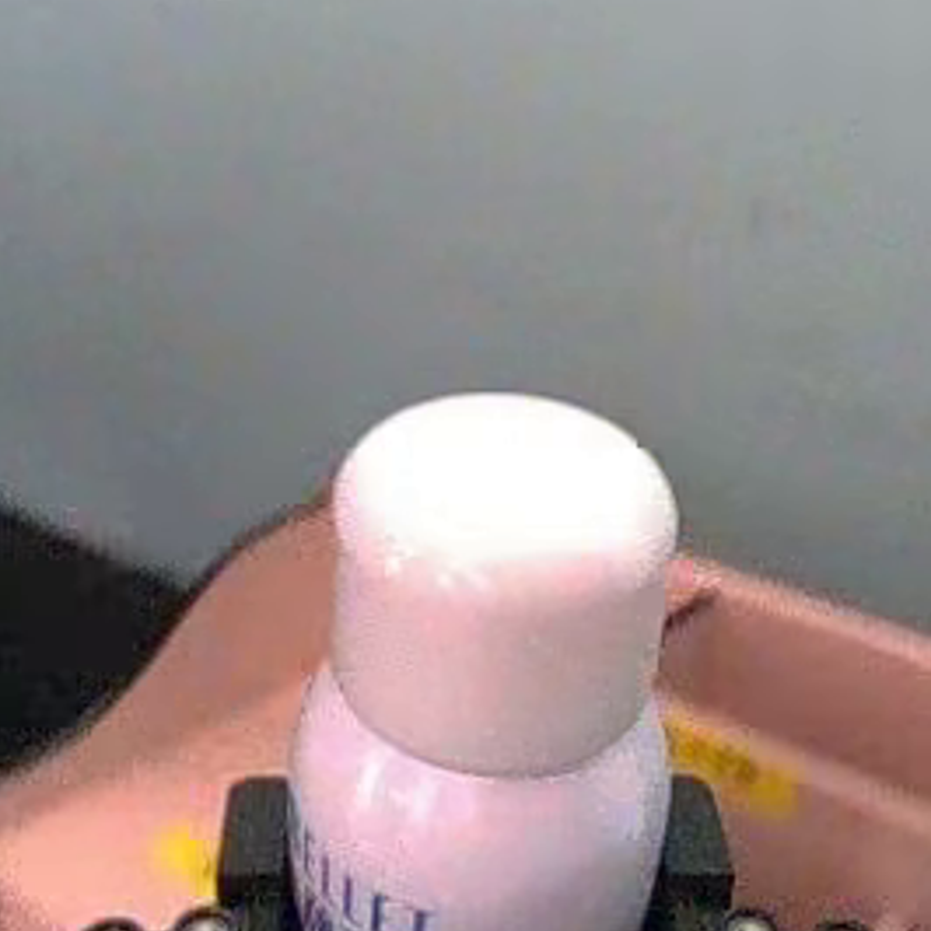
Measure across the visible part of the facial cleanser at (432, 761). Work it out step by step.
True size ≈ 3.8 cm
Endpoints: (292, 758), (667, 768)
Apparent size = √((667 - 292)² + (768 - 758)²) = 375 px
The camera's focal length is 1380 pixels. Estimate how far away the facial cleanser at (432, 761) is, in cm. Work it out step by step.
Distance = focal length · true size / apparent size = 1380 · 3.8 / 375 = 14.0 cm
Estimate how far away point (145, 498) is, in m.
0.675
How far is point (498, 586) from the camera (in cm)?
12.0
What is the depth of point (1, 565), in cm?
67.5
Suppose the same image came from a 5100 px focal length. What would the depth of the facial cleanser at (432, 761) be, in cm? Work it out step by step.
Distance = focal length · true size / apparent size = 5100 · 3.8 / 375 = 51.7 cm
